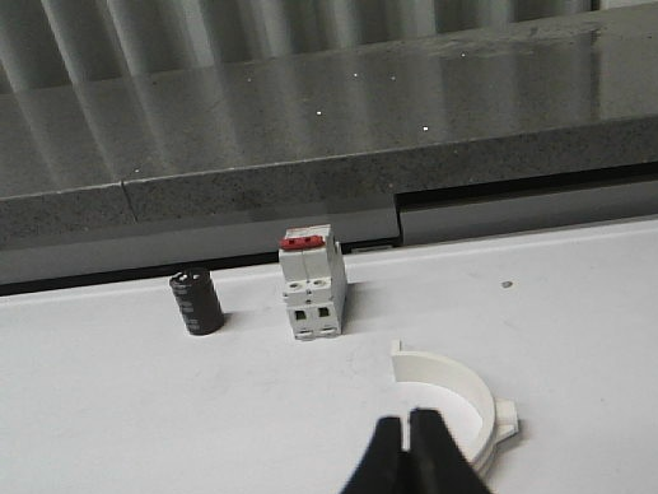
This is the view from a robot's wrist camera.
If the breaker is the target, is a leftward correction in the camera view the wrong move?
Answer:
No.
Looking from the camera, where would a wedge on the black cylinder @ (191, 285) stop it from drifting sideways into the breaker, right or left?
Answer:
Right.
